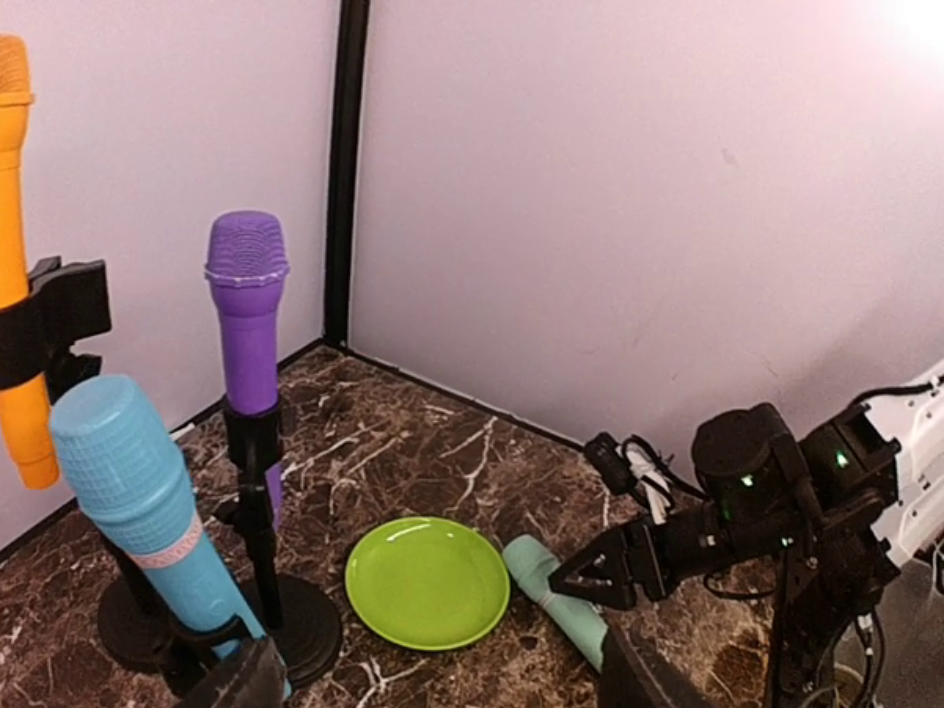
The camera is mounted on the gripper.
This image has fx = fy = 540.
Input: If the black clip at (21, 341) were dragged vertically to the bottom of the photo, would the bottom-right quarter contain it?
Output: no
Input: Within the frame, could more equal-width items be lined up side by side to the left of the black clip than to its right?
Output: no
